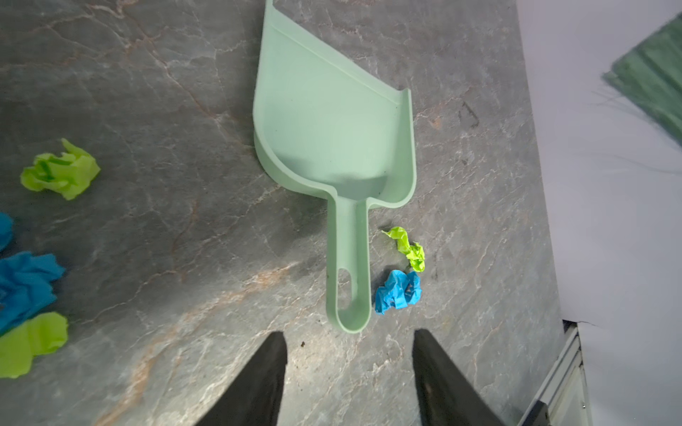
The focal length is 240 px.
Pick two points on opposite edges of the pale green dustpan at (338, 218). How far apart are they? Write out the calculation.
Actual size ≈ 20.5 cm
Opposite edges: (328, 45), (346, 332)
Apparent size = √((346 - 328)² + (332 - 45)²) = 288 px
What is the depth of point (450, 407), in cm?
6.7
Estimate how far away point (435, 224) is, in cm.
26.6
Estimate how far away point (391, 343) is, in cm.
21.9
